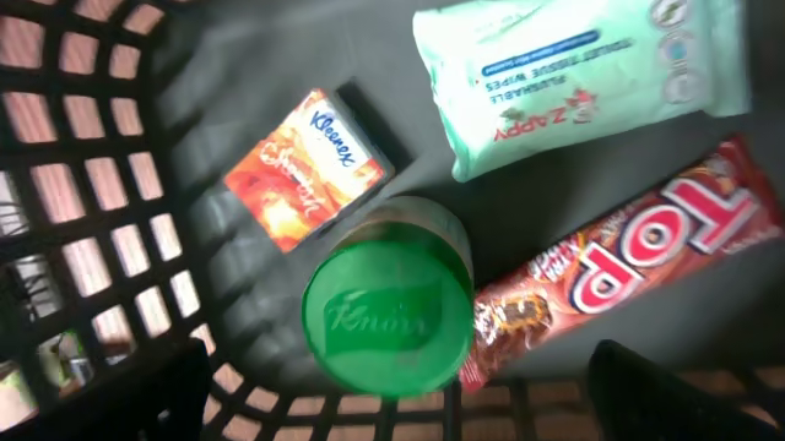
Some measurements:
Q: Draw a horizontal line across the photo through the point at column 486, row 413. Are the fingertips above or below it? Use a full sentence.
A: In the photo, the fingertips are above the point at column 486, row 413.
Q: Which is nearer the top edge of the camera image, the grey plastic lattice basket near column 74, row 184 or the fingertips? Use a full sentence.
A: The grey plastic lattice basket near column 74, row 184 is nearer the top of the camera image than the fingertips.
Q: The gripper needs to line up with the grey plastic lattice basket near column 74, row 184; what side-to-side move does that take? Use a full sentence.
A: Centering the tool tip on the grey plastic lattice basket near column 74, row 184 calls for a sideways translation of 0.146 m left.
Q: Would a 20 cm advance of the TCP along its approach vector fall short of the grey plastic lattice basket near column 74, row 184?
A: no
